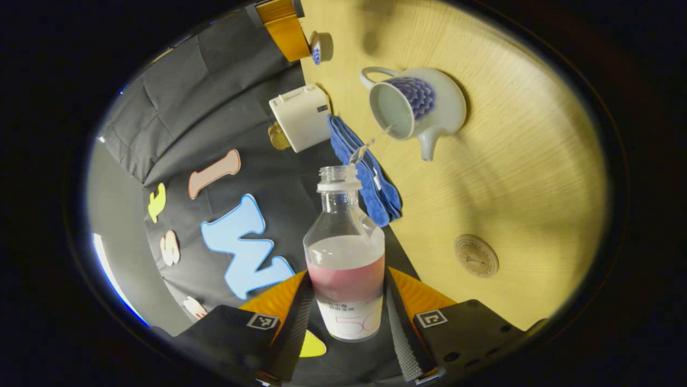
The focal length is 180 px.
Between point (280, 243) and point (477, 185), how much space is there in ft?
1.966

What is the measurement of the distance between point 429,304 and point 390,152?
31.4cm

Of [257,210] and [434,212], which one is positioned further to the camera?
[257,210]

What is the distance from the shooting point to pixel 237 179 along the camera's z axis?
0.626 m

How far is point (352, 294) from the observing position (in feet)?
0.327

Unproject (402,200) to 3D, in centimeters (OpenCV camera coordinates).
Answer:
(14.0, 1.9, 39.2)

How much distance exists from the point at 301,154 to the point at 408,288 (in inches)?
25.74

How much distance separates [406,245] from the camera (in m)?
0.526

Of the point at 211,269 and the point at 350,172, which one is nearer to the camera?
the point at 350,172

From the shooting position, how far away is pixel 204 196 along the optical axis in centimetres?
60.1

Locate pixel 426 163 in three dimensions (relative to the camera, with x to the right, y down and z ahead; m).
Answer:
(0.129, -0.053, 0.246)

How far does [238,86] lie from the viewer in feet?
1.690

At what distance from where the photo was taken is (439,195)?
250 mm

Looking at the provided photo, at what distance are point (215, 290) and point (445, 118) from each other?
37.73 inches

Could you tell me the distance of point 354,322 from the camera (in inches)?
4.14

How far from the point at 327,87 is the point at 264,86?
0.414m

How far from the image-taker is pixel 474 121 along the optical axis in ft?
0.398

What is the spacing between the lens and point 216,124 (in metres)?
0.602

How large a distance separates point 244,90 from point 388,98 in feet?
2.506

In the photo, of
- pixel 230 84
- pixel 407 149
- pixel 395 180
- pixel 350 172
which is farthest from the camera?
pixel 230 84

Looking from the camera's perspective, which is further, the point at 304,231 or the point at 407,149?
the point at 304,231

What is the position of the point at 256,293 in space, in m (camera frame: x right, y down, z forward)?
(-0.340, 0.438, 0.511)

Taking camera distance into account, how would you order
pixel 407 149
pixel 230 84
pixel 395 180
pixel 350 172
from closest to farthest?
pixel 350 172 < pixel 407 149 < pixel 395 180 < pixel 230 84
